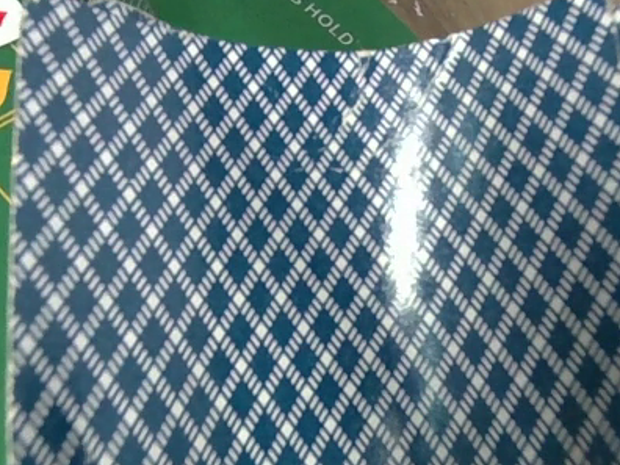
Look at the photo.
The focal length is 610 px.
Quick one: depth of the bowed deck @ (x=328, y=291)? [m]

0.060

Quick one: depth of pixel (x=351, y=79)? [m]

0.065

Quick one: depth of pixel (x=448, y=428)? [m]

0.056

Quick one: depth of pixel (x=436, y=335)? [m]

0.058

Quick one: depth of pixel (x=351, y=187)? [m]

0.062

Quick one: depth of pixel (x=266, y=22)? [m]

0.389

